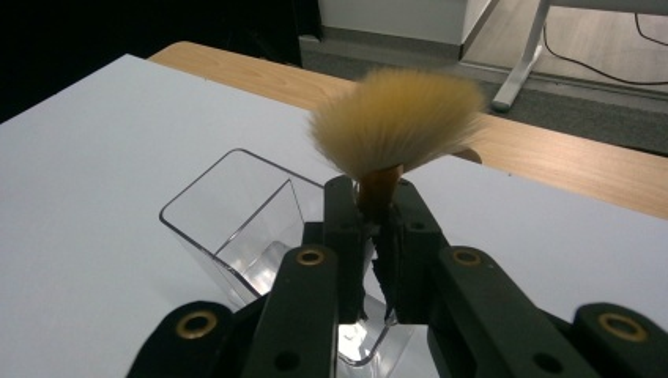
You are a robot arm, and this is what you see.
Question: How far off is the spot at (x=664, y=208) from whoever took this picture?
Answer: around 28.1 cm

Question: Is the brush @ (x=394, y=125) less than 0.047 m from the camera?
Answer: no

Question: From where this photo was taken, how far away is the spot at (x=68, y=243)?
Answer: around 30.7 cm

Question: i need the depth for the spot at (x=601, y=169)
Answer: around 31.5 cm

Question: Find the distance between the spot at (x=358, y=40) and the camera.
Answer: around 180.6 cm

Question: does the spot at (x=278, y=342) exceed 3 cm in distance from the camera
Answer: yes

